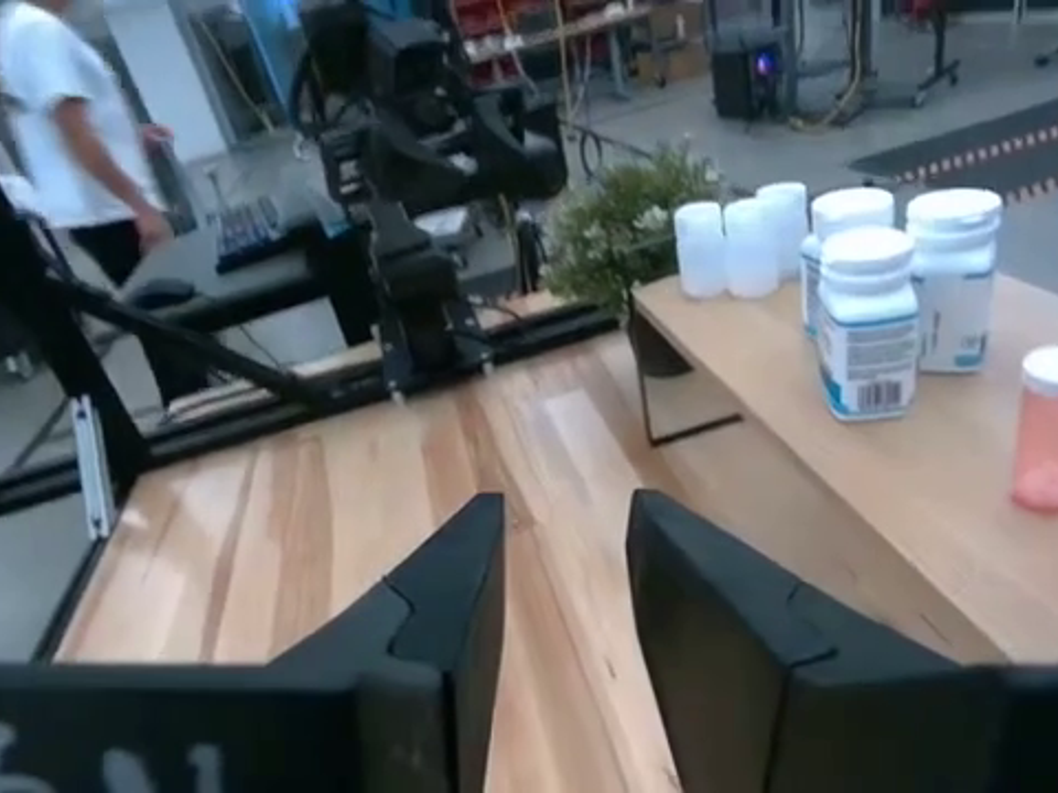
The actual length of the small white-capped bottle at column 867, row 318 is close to 4 in.
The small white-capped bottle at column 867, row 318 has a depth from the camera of 13 in.
